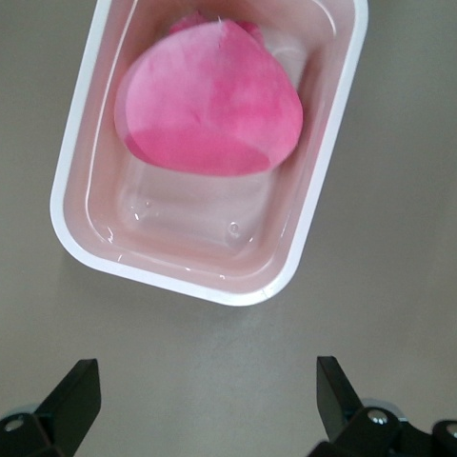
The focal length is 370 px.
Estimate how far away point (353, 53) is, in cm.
32.5
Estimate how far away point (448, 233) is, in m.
0.478
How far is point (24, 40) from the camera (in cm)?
44.5
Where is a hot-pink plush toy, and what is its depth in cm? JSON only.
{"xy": [208, 104], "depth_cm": 32.4}
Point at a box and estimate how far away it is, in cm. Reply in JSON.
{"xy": [214, 238], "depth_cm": 46.0}
